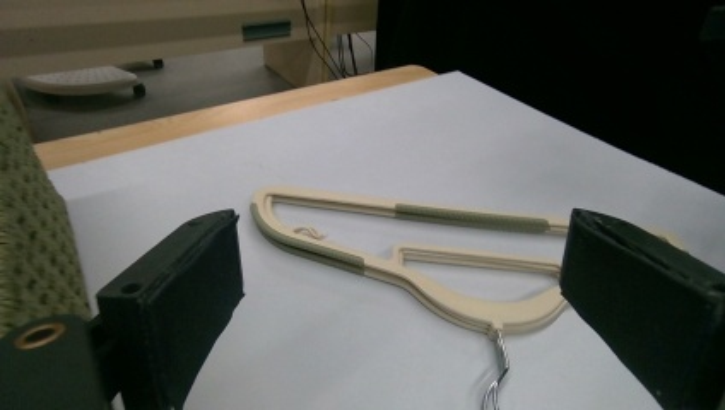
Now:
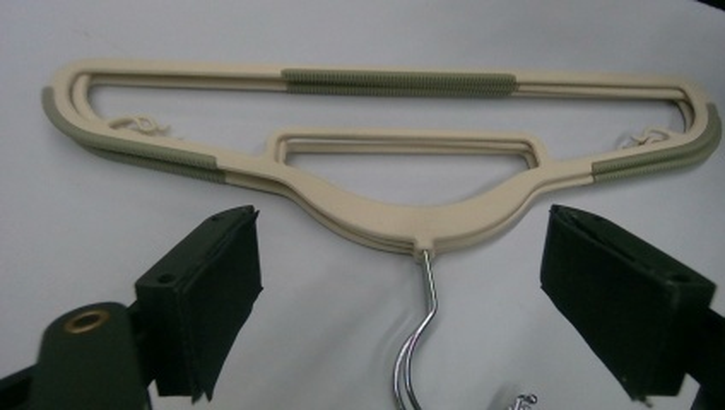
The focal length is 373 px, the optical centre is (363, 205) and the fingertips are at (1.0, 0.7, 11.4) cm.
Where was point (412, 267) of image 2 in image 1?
[488, 342]
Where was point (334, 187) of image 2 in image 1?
[437, 283]
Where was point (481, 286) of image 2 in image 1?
[535, 358]
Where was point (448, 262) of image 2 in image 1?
[512, 341]
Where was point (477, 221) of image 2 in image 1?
[530, 314]
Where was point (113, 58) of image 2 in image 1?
[287, 187]
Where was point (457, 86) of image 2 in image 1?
[508, 224]
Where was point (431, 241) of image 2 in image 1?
[502, 324]
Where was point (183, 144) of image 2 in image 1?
[340, 247]
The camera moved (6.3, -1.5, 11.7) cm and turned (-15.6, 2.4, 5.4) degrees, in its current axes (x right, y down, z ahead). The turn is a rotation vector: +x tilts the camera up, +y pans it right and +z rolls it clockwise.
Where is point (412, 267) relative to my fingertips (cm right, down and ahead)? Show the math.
Match in image 1: (488, 342)
Lens distortion: small
Without the rotation = (488, 342) rotated by (15.6, -2.4, -5.4) degrees = (471, 223)
Parallax in x = 471 - 412 = 59 px
Pixels from centre = 471 - 363 = 108 px
Depth = (focal length · move right - pixels from centre · move ahead) / parallax = (373 · 6.3 - 108 · 11.7) / 59 = (2349.9 - 1263.6) / 59 = 1086.3 / 59 = 18.4 cm
Right of the camera = (x - centre x) · depth / focal length = (412 - 363) · 18.4 / 373 = 2.4 cm
Down from the camera = (y - centre y) · depth / focal length = (267 - 205) · 18.4 / 373 = 3.1 cm
Offset = (right, down, depth) - fingertips = (2.4, 3.1, 18.4) - (1.0, 0.7, 11.4) = (1.4, 2.4, 7.0) cm
Between the fingers? no
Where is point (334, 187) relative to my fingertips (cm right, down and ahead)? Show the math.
Match in image 1: (437, 283)
Lens distortion: small
Without the rotation = (437, 283) rotated by (15.6, -2.4, -5.4) degrees = (422, 174)
Parallax in x = 422 - 334 = 88 px
Pixels from centre = 422 - 363 = 59 px
Depth = (focal length · move right - pixels from centre · move ahead) / parallax = (373 · 6.3 - 59 · 11.7) / 88 = (2349.9 - 690.3) / 88 = 1659.6 / 88 = 18.9 cm
Right of the camera = (x - centre x) · depth / focal length = (334 - 363) · 18.9 / 373 = -1.5 cm
Down from the camera = (y - centre y) · depth / focal length = (187 - 205) · 18.9 / 373 = -0.9 cm
Offset = (right, down, depth) - fingertips = (-1.5, -0.9, 18.9) - (1.0, 0.7, 11.4) = (-2.5, -1.6, 7.5) cm
Between the fingers? no
